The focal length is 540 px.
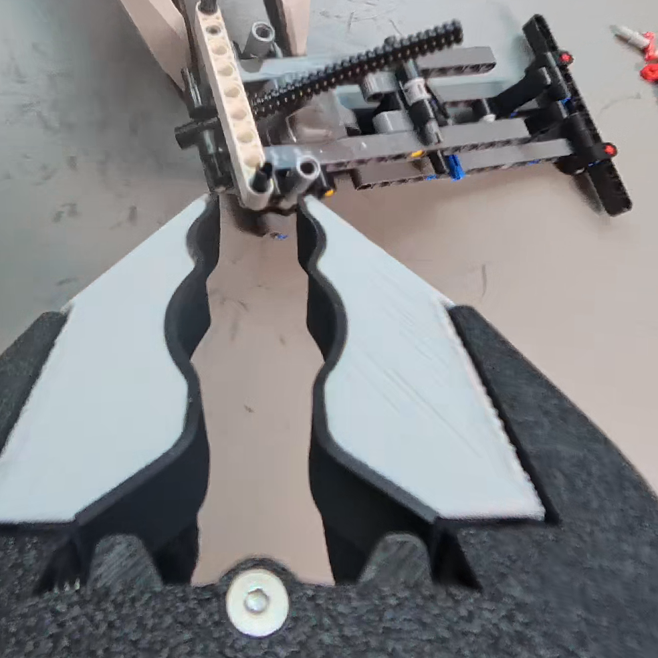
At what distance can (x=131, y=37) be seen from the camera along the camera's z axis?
0.204 m

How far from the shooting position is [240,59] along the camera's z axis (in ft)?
0.544

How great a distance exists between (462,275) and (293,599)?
193mm

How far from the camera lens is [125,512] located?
0.218 feet

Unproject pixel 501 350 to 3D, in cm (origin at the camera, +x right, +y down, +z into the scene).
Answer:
(2.7, 0.3, 9.2)

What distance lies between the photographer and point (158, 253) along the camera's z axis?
0.343ft

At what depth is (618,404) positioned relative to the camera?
0.801ft

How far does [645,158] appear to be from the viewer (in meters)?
0.274

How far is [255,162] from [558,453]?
0.347 ft

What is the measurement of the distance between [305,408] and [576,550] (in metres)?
0.141

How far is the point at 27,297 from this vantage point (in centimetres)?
17.9

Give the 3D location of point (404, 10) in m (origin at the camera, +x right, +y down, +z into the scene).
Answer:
(0.035, -0.155, 0.248)

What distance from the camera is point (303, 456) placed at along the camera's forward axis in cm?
20.1

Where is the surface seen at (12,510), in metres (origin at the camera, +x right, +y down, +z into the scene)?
(-0.038, 0.021, 0.063)

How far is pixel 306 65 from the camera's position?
0.170 meters
